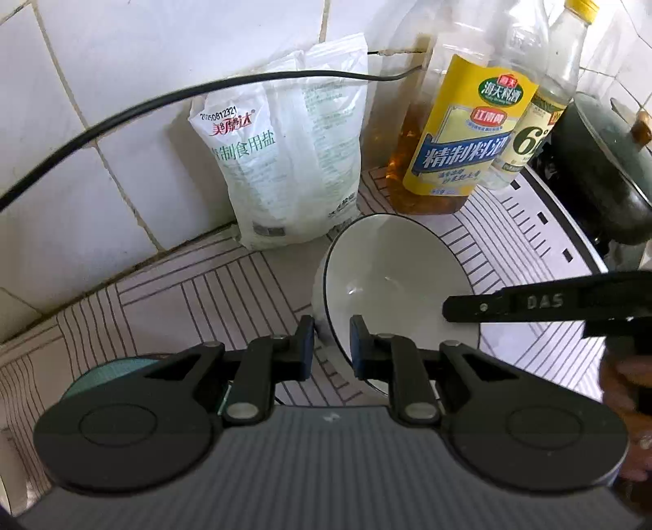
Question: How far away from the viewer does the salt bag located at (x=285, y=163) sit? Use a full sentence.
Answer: The z-distance from the camera to the salt bag located at (x=285, y=163) is 16.9 cm.

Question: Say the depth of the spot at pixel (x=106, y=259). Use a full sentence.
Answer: The camera is separated from the spot at pixel (x=106, y=259) by 20.5 cm.

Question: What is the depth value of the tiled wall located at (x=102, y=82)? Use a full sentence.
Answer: The estimated depth of the tiled wall located at (x=102, y=82) from the camera is 10.2 cm.

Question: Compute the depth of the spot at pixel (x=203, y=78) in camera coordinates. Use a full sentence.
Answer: The distance between the camera and the spot at pixel (x=203, y=78) comes out to 13.9 cm.

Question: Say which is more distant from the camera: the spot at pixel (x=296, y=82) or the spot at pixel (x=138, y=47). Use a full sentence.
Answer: Between the spot at pixel (x=296, y=82) and the spot at pixel (x=138, y=47), the more distant from the lens is the spot at pixel (x=296, y=82).

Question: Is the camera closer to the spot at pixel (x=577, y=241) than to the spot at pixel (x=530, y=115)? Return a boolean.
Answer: false

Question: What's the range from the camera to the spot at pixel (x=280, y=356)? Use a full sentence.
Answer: The spot at pixel (x=280, y=356) is at a depth of 9.5 cm.

